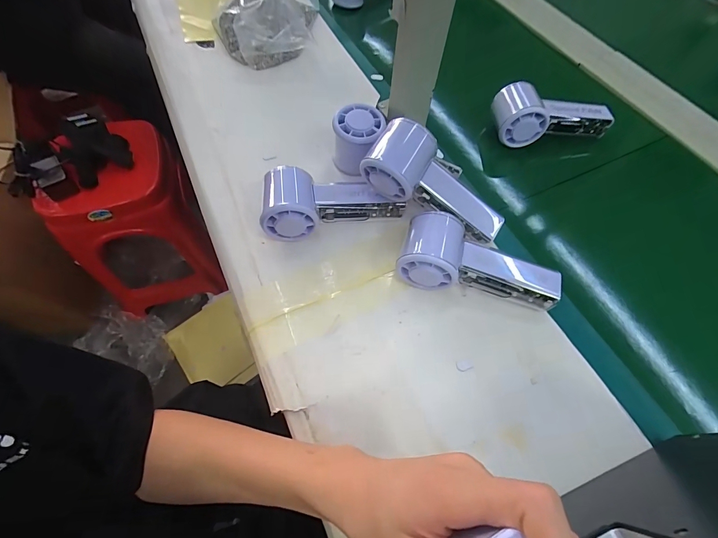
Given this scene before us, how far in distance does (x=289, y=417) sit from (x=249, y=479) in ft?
0.187

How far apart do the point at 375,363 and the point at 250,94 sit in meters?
0.450

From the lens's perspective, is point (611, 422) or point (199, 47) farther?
point (199, 47)

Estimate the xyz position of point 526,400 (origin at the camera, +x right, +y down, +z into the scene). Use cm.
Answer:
(14.4, 11.4, 29.8)

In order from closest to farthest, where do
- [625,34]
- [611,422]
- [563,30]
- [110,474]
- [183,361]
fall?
1. [110,474]
2. [611,422]
3. [563,30]
4. [625,34]
5. [183,361]

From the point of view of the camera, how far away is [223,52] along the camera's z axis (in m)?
0.532

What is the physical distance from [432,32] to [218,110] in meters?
0.343

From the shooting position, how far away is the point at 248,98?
52.9cm

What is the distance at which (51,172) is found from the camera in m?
0.752

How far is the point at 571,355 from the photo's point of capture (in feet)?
1.038

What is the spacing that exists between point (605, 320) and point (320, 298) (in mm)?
305

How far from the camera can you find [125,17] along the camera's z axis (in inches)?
35.59

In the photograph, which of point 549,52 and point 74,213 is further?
point 74,213

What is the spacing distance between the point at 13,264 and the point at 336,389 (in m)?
1.104

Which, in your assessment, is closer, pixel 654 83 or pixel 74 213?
pixel 654 83

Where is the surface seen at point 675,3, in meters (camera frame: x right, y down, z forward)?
(0.627, -0.526, 0.683)

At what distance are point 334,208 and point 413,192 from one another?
0.266 feet

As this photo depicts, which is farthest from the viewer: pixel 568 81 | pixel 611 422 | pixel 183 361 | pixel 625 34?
pixel 183 361

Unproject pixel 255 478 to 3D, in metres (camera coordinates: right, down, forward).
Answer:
(-0.072, 0.146, 0.240)

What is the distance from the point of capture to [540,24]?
49.2cm

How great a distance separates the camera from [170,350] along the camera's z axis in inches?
42.37

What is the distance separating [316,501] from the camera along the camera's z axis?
0.681 ft

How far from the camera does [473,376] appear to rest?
1.010 feet
